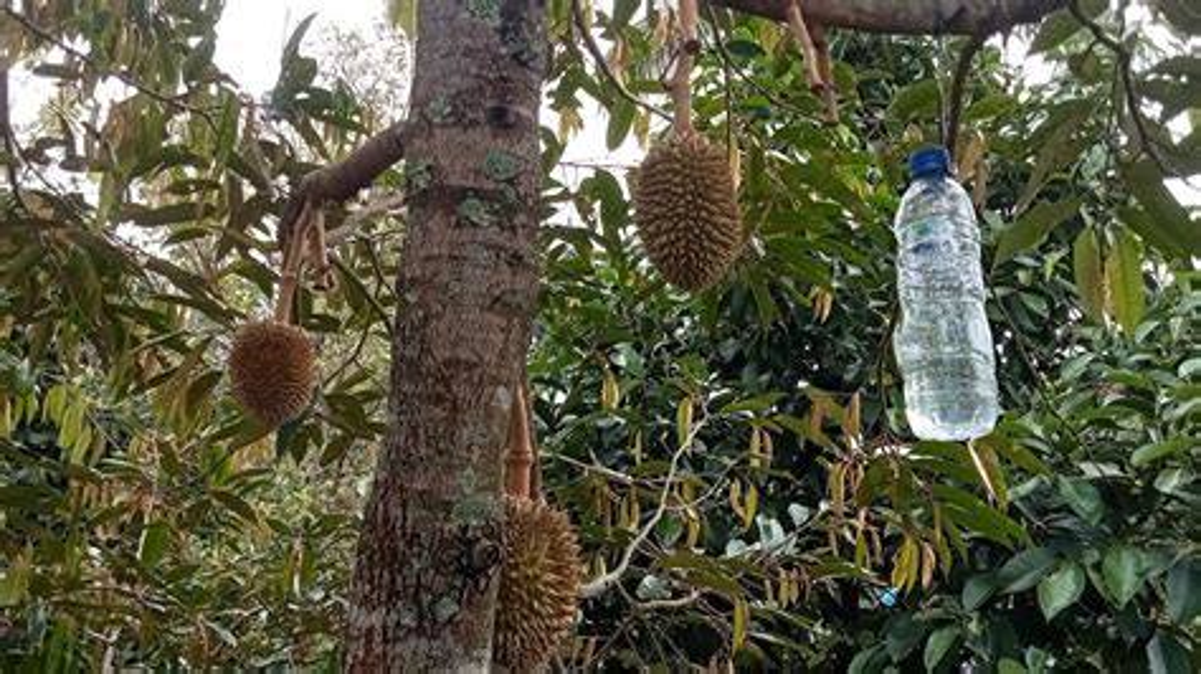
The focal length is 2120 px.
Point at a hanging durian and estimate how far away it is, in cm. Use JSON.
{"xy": [274, 350], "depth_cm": 275.3}
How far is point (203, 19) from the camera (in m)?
2.954
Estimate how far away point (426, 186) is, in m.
1.988
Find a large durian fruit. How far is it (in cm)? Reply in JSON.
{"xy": [687, 211], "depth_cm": 252.6}
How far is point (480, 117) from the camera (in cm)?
200.4
